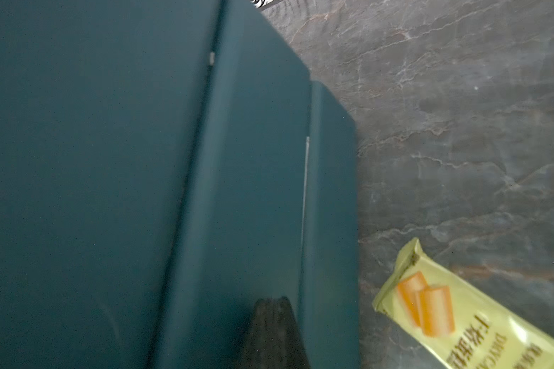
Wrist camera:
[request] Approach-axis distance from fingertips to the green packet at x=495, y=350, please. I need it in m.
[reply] Around 0.008 m
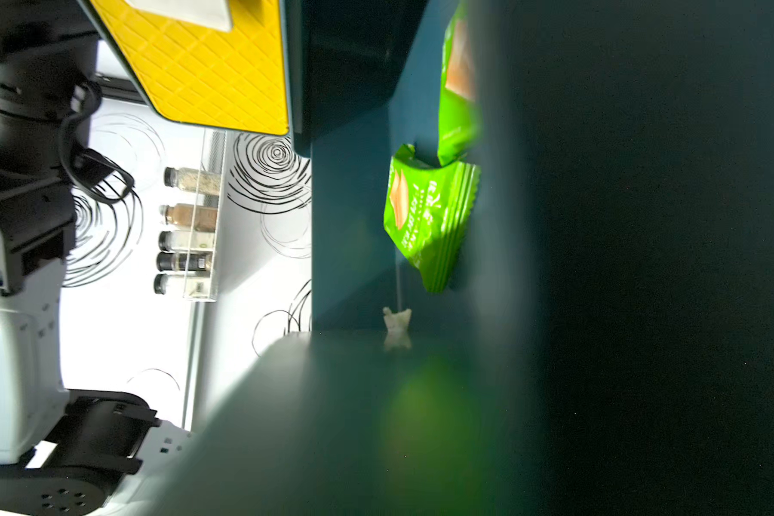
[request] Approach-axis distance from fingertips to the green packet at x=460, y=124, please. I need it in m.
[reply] Around 0.049 m
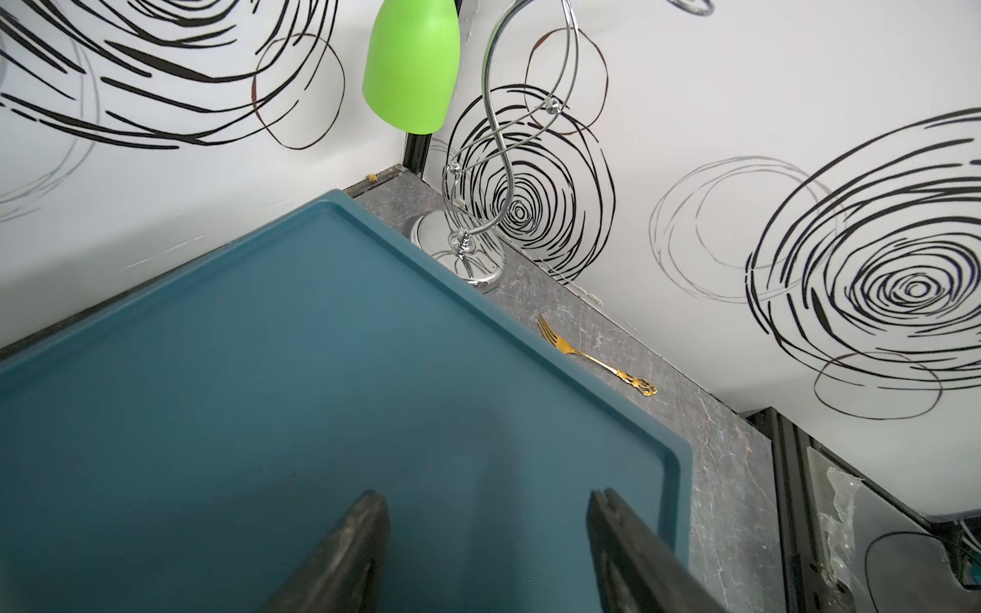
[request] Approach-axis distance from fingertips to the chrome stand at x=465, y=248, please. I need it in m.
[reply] Around 0.414 m
